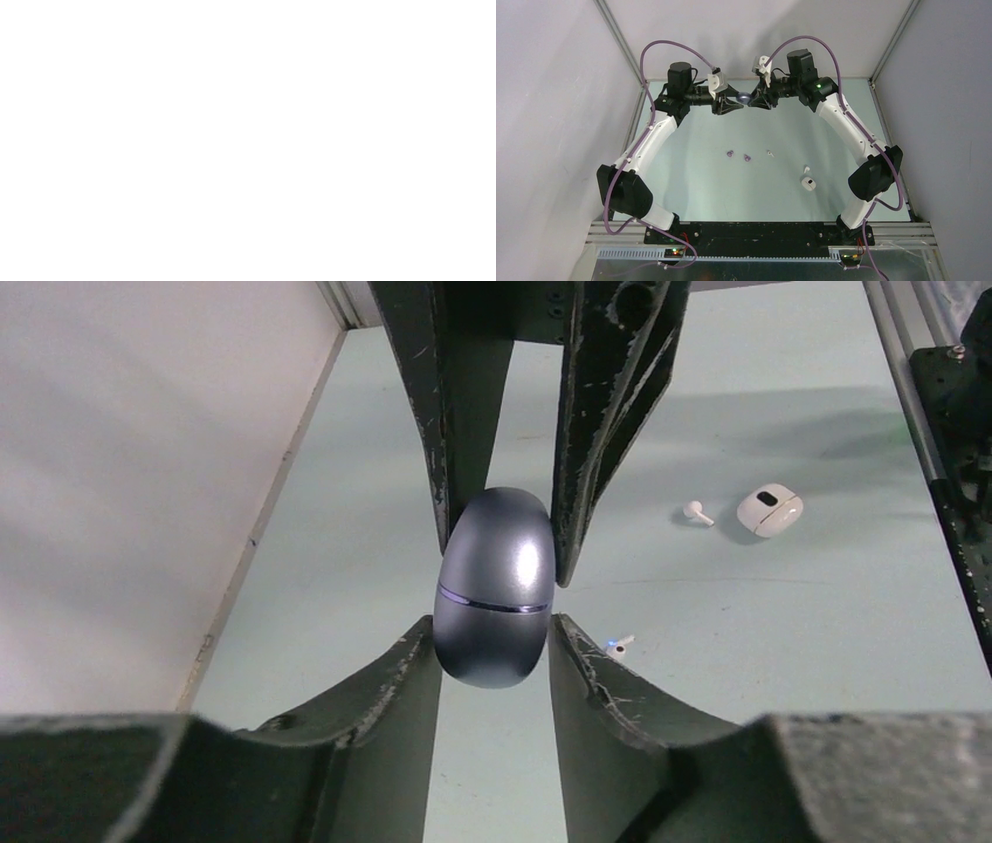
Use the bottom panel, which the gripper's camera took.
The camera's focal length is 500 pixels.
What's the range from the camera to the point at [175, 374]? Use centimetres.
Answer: 52.6
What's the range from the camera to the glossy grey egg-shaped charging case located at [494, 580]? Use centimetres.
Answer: 11.8
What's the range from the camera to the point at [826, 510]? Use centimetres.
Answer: 47.3
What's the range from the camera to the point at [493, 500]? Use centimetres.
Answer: 12.9
